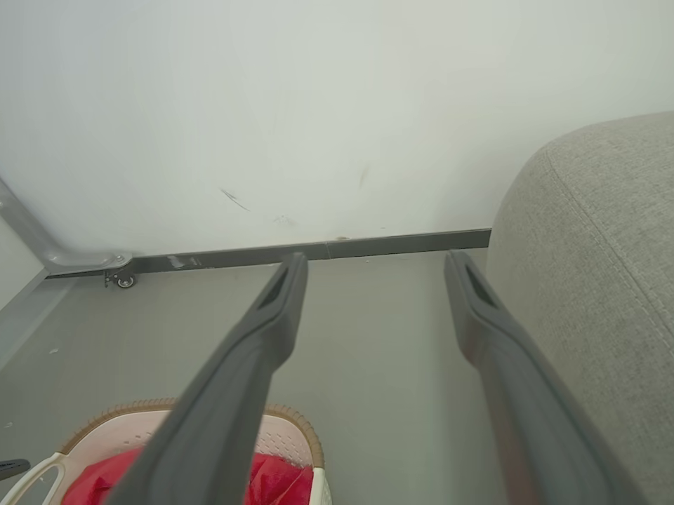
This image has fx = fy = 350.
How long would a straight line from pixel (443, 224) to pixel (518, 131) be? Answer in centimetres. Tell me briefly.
Somewhere around 21.3 cm.
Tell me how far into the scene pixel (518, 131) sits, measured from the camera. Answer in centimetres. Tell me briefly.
Estimated at 57.1 cm.
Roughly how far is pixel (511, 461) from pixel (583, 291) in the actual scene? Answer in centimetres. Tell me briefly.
21.1 cm
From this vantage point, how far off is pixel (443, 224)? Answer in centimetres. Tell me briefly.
Pixel (443, 224) sits about 70.7 cm away.
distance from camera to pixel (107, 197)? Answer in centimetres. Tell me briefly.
It's roughly 77.6 cm from the lens.
